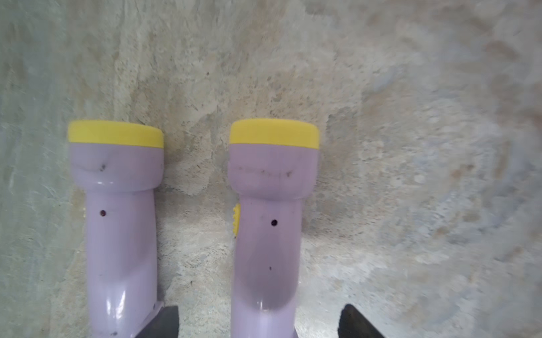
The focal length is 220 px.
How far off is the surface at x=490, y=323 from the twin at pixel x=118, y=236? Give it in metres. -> 0.210 metres.
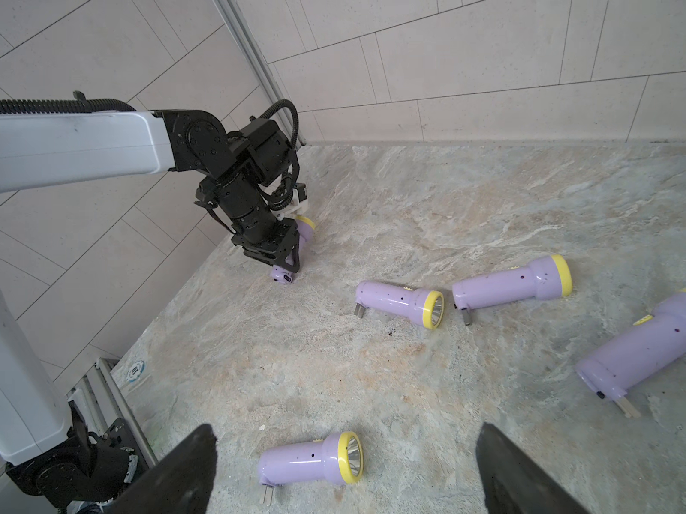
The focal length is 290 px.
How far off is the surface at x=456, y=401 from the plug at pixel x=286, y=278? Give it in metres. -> 0.336 metres.
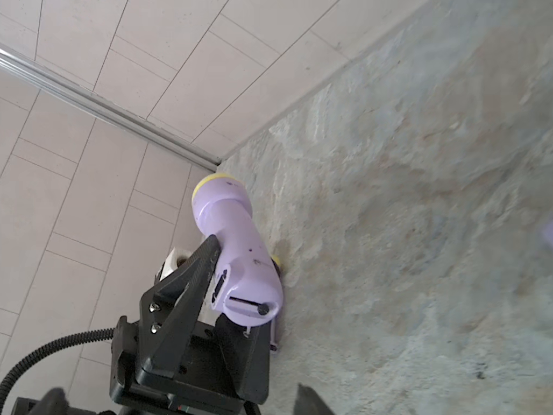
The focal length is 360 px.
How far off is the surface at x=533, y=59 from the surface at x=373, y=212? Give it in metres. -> 0.179 metres.
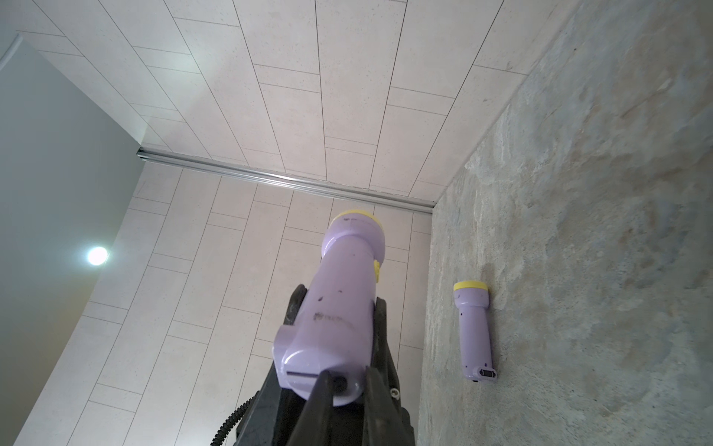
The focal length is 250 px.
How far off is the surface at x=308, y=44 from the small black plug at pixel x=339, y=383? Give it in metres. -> 0.488 metres.
